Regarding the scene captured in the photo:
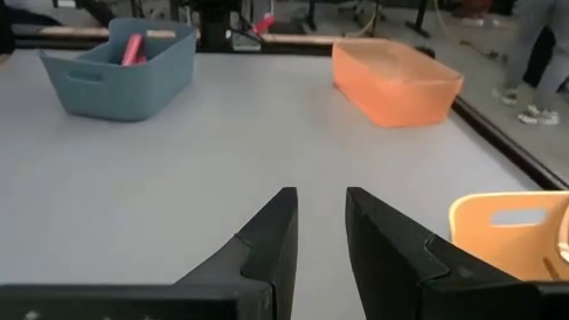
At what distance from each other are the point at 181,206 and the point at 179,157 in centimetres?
8.4

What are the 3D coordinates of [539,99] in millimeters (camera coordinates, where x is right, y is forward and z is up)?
(1626, 2342, 384)

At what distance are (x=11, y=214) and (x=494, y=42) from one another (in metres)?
4.766

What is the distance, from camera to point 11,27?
2.113 feet

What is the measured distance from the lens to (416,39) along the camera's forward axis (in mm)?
3936

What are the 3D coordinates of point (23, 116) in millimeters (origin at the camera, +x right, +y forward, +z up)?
(-328, 478, 55)

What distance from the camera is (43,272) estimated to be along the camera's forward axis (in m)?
0.282

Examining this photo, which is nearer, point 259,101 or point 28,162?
point 28,162

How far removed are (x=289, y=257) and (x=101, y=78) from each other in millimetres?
422

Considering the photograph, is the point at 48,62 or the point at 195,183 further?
the point at 48,62

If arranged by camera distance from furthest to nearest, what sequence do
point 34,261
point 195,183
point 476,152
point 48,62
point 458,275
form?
point 476,152 → point 48,62 → point 195,183 → point 34,261 → point 458,275

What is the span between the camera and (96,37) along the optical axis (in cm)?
69.0

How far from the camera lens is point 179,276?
288 mm

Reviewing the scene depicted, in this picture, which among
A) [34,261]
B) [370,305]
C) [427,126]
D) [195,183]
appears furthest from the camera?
[427,126]

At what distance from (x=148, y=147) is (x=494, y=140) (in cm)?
43.0

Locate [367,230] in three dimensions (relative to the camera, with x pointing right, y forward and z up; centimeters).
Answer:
(1.9, 8.7, -1.6)

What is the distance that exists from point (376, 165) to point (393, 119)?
96mm

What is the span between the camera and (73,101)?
0.443 meters

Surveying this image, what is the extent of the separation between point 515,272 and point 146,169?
34.4 centimetres

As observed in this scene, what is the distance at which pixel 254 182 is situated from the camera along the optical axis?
15.37 inches

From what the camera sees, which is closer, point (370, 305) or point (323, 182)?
point (370, 305)

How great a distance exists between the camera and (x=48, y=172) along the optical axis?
384 mm

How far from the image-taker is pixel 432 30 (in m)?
4.338
